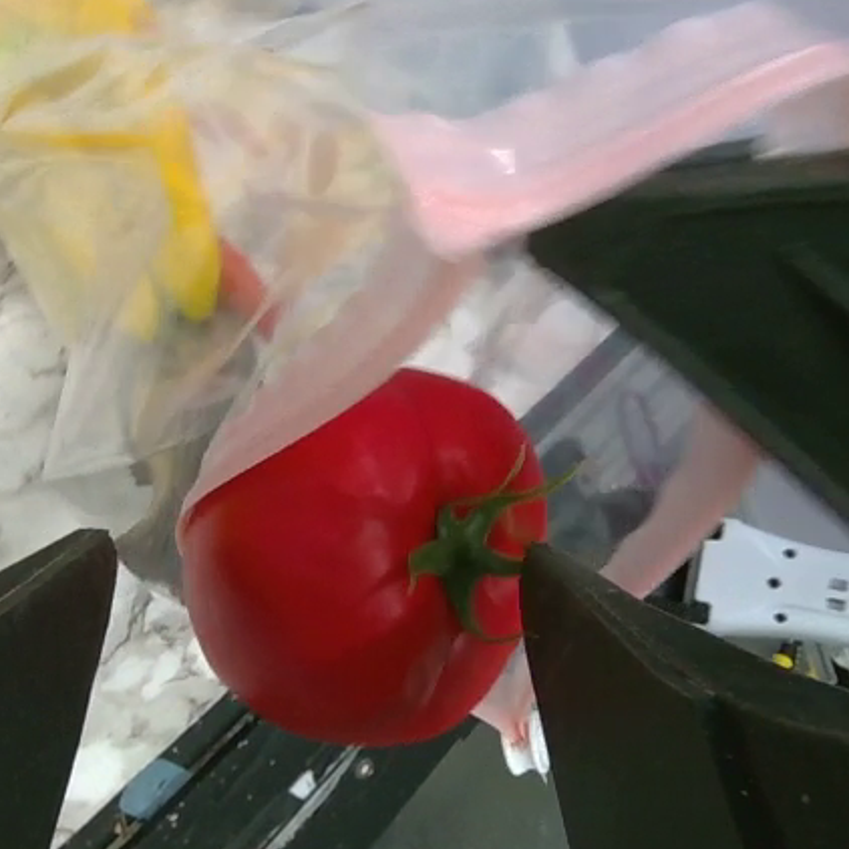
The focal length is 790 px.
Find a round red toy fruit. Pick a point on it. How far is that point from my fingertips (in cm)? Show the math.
Where the fingertips would meet: pixel (309, 561), depth ≈ 14.9 cm
Round red toy fruit: pixel (349, 576), depth ≈ 14.4 cm
Ahead = object depth − fingertip depth = 14.4 − 14.9 = -0.5 cm
Right of the fingertips ≈ 0.7 cm
Down from the fingertips ≈ 0.2 cm
Distance = √(ahead² + right² + down²) = √((-0.5)² + 0.7² + 0.2²) = 0.9 cm
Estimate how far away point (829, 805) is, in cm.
5.4
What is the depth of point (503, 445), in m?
0.162
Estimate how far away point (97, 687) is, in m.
0.389
